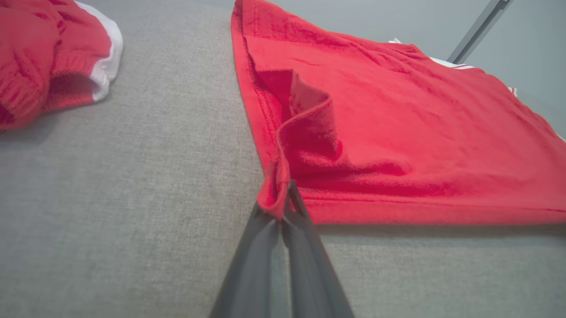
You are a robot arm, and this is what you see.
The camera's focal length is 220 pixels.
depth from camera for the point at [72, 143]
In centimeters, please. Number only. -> 11.6
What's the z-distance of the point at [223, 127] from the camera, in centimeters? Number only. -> 14.4
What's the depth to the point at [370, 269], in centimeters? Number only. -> 11.6
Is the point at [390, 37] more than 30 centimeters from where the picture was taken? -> yes
